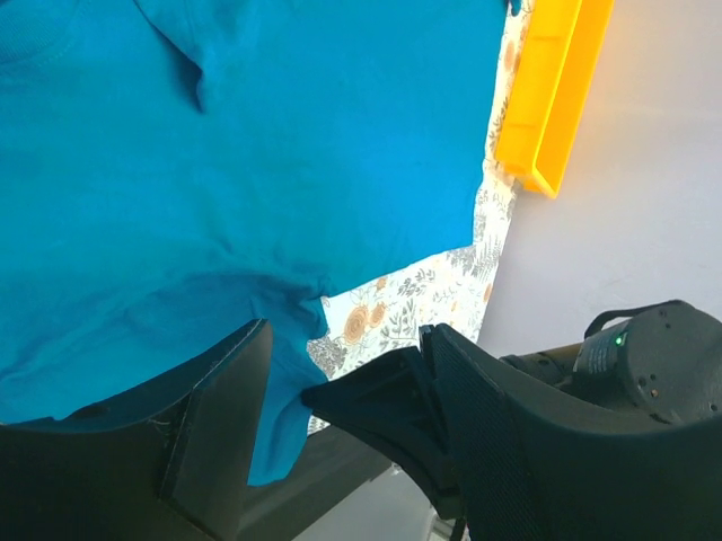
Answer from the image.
Q1. If the goal is to get the fabric located at (196, 149) farther from the photo's vertical midline, should I tap its right or left side?
A1. right

Q2. During a left-to-right gripper sweep in the camera's view, is the ribbed neckband located at (31, 23) reached after or before the gripper's present spot?
A2. before

